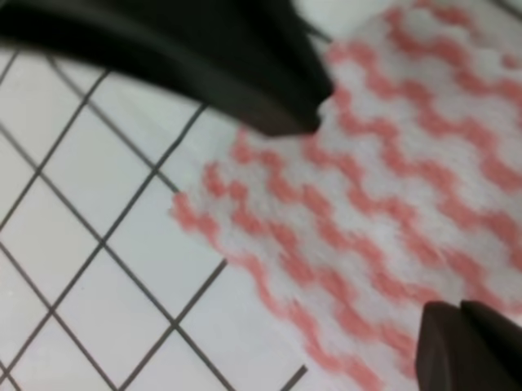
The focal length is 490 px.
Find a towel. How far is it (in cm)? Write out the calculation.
Pixel: (369, 219)
Edge pixels: (321, 114), (509, 315)
Size in pixels = √((509 − 321)² + (315 − 114)²) = 275 px
Real size ≈ 8.7 cm
Distance from the camera = focal length × real size ÷ size in pixels = 490 × 8.7 ÷ 275 = 15.5 cm
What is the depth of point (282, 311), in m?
0.183
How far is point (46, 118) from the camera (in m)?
0.226
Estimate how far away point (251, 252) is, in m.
0.171
